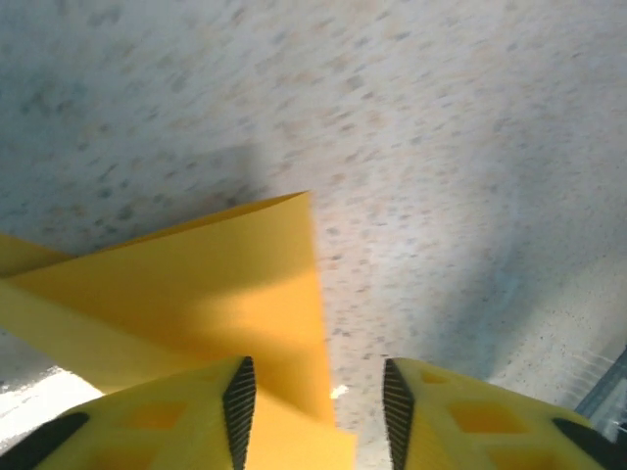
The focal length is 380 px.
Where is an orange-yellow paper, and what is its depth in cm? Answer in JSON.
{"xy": [218, 286], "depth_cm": 11.1}
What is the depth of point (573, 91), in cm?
23.1
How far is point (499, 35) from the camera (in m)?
0.17
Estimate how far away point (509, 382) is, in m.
0.28
